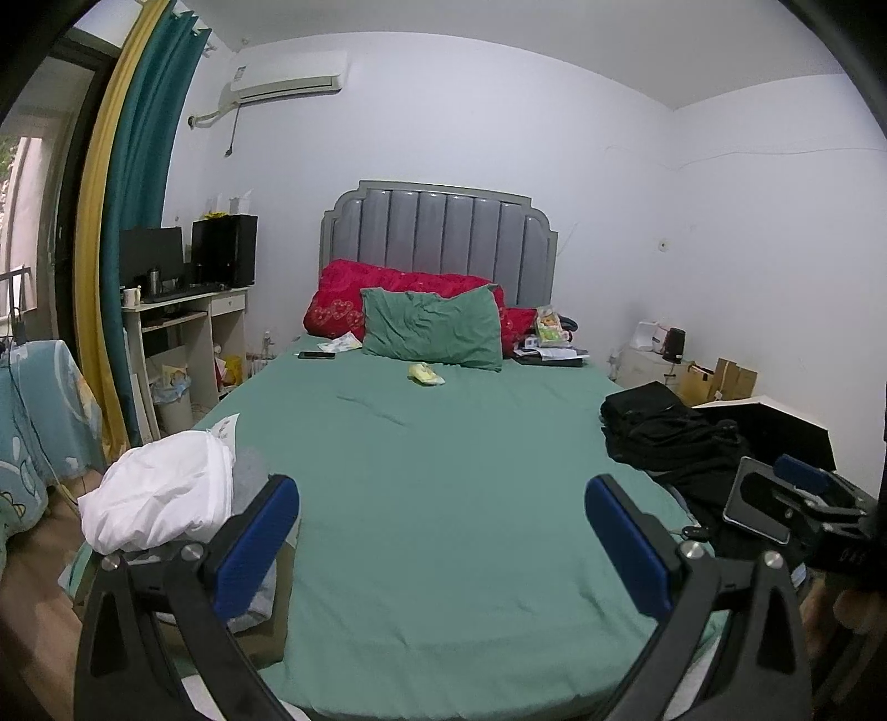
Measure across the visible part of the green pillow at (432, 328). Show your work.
Actual size ≈ 62.5 cm
Edge pixels: (365, 330), (501, 327)
Apparent size = sqrt((501 - 365)^2 + (330 - 327)^2) = 136 px
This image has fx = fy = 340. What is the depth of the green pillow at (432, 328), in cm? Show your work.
Distance from the camera = focal length * actual size / apparent size = 340 * 62.5 / 136 = 156.2 cm
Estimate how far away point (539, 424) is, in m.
0.983
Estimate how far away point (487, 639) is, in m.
0.349
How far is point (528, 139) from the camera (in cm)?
186.4
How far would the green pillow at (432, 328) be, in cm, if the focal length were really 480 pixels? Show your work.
Distance from the camera = focal length * actual size / apparent size = 480 * 62.5 / 136 = 220.6 cm
